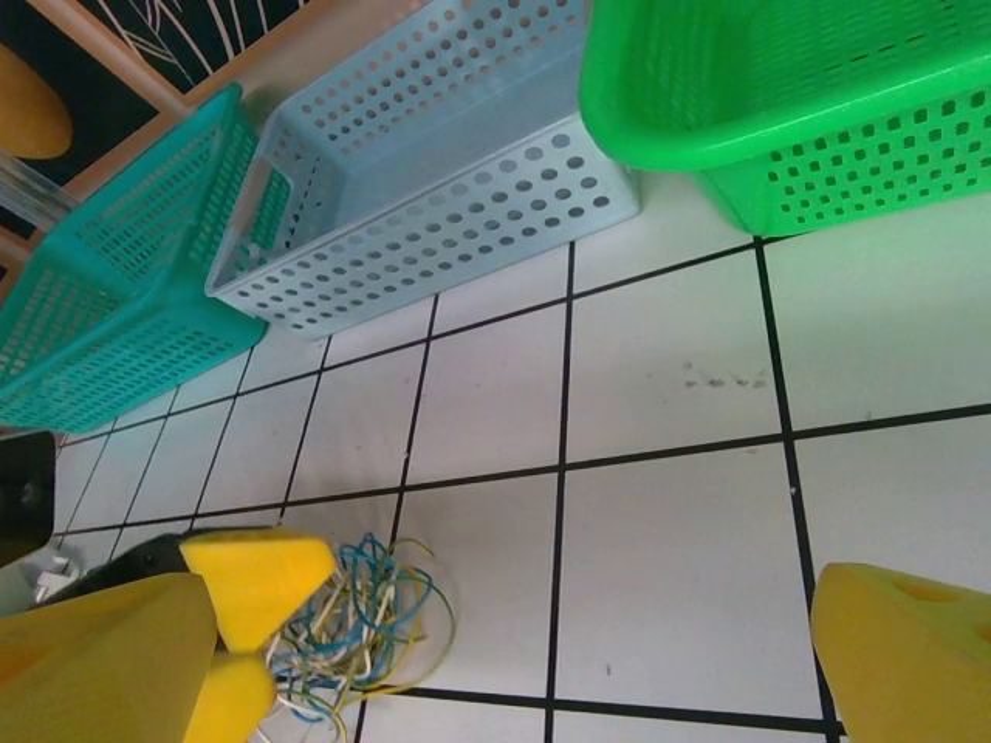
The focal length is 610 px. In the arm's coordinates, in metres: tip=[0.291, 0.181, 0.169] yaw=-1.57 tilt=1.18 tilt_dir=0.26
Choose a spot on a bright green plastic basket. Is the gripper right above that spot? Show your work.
Bright green plastic basket: at (816, 112)
Spot straight below the gripper: (768, 721)
Offset right in the picture ≈ 0.079 m
Offset up in the picture ≈ 0.145 m
Picture right, in the arm's axes = (cos(yaw), sin(yaw)) = (cos(-1.57), sin(-1.57)) = (0.001, -1.000)
Picture up, in the arm's axes = (-sin(yaw), cos(yaw)) = (1.000, 0.001)
Move = offset right * picture right + offset up * picture up = 0.079 * (0.001, -1.000) + 0.145 * (1.000, 0.001) = (0.145, -0.079) m
New position = tip + move = (0.291, 0.181) + (0.145, -0.079) = (0.436, 0.102) m
Distance to move = sqrt(0.145^2 + (-0.079)^2) = 0.165 m
Lined up (within 0.02 m)? 0.165 >= 0.02, so no
